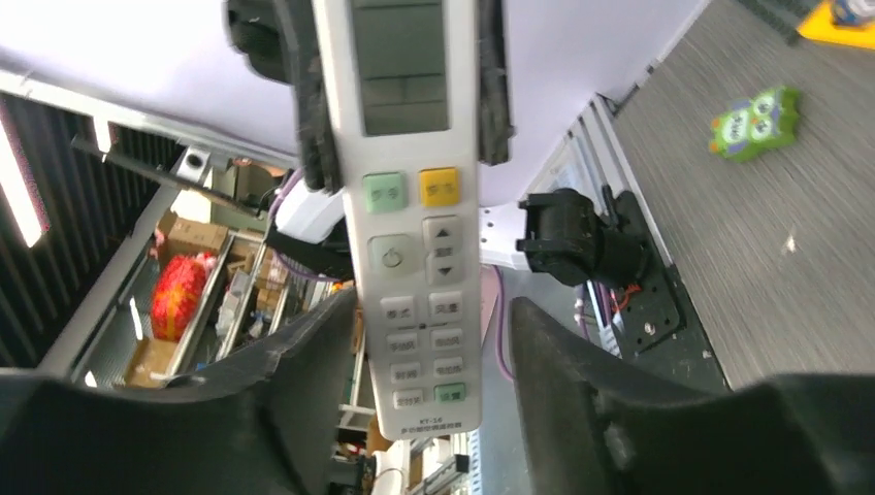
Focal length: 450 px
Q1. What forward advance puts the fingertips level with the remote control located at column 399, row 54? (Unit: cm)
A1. 1.4

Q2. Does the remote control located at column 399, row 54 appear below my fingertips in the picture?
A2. no

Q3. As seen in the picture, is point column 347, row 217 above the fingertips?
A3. yes

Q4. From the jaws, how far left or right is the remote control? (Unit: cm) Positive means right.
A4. -0.6

